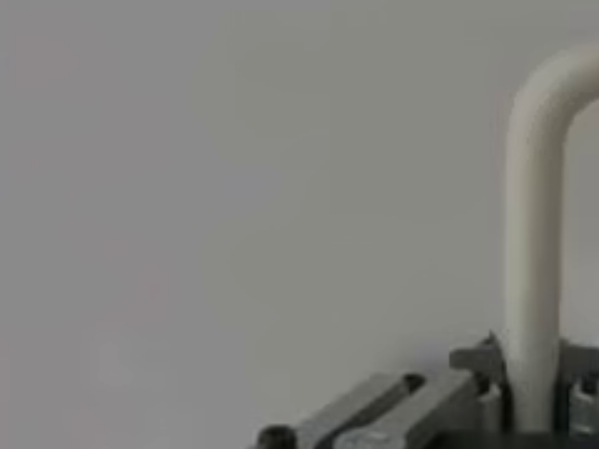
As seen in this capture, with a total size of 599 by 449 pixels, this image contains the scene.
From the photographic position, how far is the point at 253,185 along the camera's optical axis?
765mm

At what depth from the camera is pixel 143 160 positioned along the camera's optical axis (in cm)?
77.8

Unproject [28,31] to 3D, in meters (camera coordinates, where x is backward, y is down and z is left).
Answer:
(-0.714, -0.157, 0.212)

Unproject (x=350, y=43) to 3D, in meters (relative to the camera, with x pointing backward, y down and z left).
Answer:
(-0.643, -0.141, -0.041)

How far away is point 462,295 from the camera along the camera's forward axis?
0.794 metres

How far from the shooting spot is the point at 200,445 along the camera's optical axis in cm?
99.8

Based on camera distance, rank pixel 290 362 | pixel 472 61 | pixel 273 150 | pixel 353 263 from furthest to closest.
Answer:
1. pixel 290 362
2. pixel 353 263
3. pixel 273 150
4. pixel 472 61

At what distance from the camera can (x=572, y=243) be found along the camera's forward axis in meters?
0.706

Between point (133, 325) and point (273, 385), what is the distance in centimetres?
15.7

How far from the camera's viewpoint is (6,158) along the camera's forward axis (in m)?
0.817

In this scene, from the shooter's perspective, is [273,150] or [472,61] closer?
[472,61]

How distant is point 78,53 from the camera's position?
71.7 centimetres

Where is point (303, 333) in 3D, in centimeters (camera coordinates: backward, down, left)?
(-87.3, 11.0, -0.8)

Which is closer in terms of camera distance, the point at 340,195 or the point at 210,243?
the point at 340,195

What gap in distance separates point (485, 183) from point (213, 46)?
0.818 feet

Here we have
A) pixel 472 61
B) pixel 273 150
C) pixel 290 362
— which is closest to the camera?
pixel 472 61

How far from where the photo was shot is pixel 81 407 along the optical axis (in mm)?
1010

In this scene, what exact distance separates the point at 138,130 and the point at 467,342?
1.216 feet

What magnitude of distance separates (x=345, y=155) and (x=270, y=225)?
0.365 feet

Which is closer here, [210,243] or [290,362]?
[210,243]

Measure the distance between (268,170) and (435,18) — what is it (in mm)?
222

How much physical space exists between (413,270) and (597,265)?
0.579ft

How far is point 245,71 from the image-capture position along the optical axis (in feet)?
2.264
